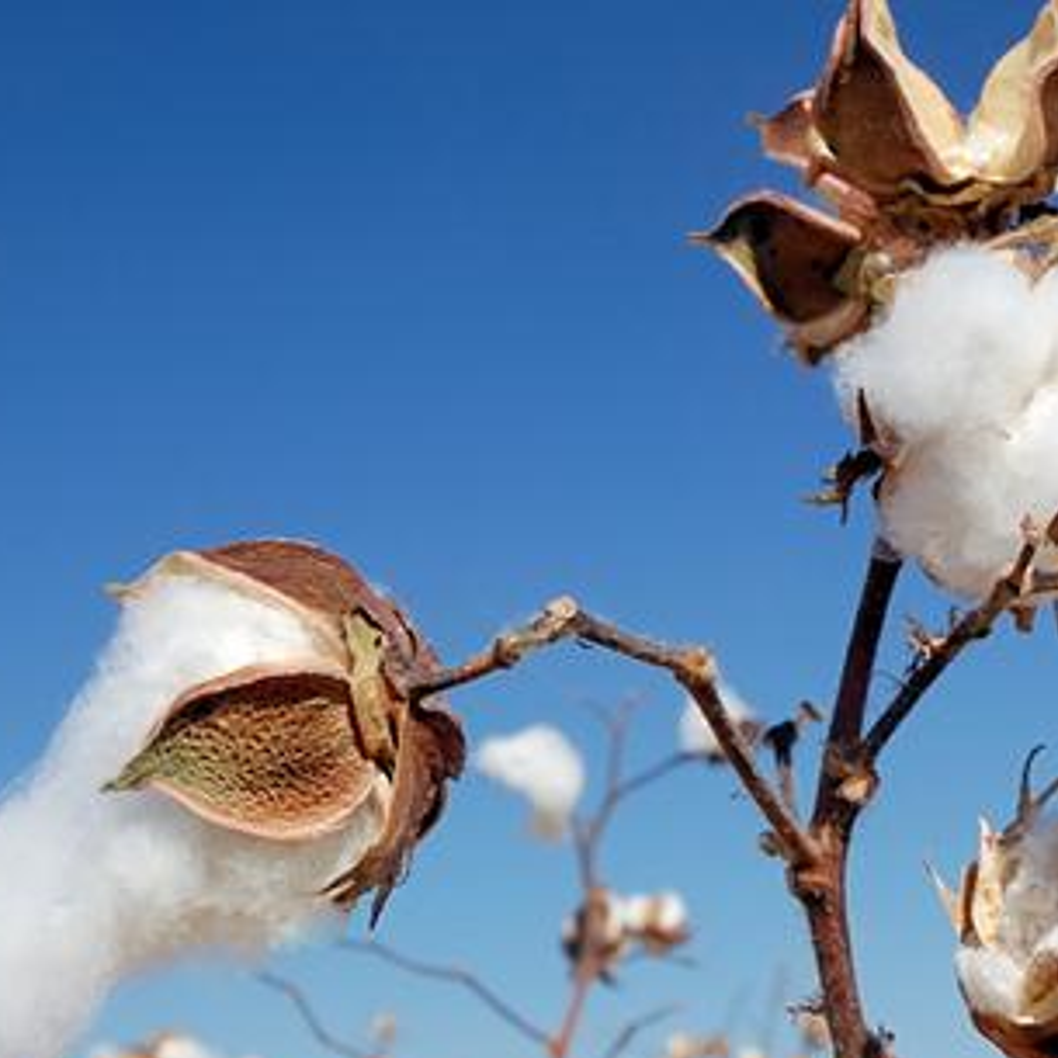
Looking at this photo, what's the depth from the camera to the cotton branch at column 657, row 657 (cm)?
The cotton branch at column 657, row 657 sits about 53.6 centimetres away.

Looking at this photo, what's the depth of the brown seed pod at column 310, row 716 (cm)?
The brown seed pod at column 310, row 716 sits about 52.0 centimetres away.

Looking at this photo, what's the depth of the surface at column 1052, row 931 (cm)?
The surface at column 1052, row 931 sits about 54.5 centimetres away.

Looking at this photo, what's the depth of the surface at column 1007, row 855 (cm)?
The surface at column 1007, row 855 sits about 55.8 centimetres away.

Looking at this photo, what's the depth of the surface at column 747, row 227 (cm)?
The surface at column 747, row 227 sits about 58.1 centimetres away.

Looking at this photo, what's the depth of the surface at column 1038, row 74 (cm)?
The surface at column 1038, row 74 sits about 58.2 centimetres away.

